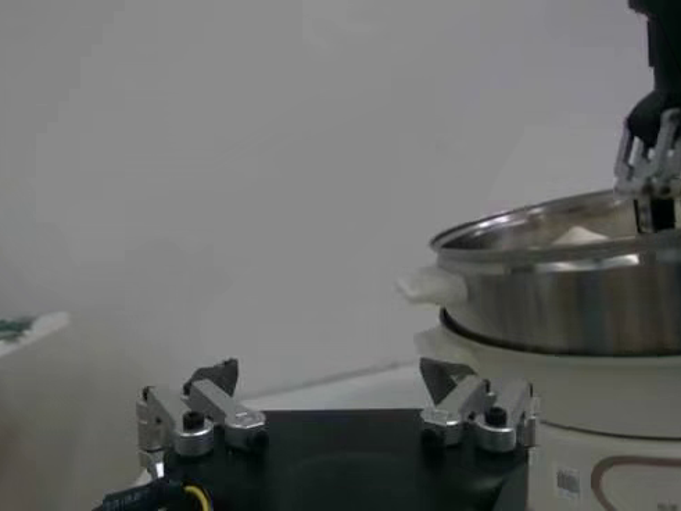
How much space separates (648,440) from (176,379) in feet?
2.083

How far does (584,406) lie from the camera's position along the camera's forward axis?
32.3cm

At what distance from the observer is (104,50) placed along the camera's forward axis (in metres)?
0.660

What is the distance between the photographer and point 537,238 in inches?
20.43

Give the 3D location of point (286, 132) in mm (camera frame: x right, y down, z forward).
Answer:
(-83, -184, 684)

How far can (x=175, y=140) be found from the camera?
68.0 cm

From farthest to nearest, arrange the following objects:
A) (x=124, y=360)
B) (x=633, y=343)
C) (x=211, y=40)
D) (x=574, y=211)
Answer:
(x=124, y=360)
(x=211, y=40)
(x=574, y=211)
(x=633, y=343)

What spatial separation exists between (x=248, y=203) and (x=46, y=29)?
401mm

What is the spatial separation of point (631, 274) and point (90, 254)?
2.320 feet

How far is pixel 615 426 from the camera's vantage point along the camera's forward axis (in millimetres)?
319

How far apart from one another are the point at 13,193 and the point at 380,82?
1.965ft

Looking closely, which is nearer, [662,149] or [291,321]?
[662,149]

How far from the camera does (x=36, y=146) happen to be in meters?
0.674

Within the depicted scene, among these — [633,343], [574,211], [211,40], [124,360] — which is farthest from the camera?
[124,360]

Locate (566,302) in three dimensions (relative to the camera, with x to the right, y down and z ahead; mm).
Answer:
(145, 30, 304)

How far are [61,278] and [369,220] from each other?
0.502 metres

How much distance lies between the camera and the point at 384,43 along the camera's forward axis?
67.2 centimetres

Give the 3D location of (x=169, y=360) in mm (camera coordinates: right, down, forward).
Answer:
(-280, 171, 724)

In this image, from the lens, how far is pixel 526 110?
69.0cm

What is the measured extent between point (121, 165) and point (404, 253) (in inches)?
18.05

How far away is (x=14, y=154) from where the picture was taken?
0.675m

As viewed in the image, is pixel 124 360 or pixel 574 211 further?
pixel 124 360

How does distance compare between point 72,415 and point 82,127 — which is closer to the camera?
point 82,127
